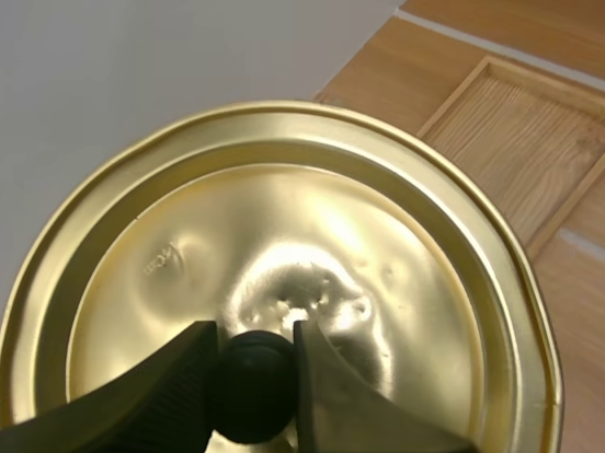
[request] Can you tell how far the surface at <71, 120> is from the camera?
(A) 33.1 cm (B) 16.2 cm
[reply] A
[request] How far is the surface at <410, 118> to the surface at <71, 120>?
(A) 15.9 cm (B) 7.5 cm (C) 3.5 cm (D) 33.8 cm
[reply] D
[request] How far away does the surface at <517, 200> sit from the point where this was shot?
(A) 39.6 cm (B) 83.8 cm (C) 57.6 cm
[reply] A
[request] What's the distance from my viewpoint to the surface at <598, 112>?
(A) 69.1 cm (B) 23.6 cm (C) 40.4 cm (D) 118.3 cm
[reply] C
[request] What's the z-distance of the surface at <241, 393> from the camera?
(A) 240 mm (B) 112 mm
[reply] B
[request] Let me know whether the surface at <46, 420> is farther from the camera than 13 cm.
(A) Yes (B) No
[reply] B
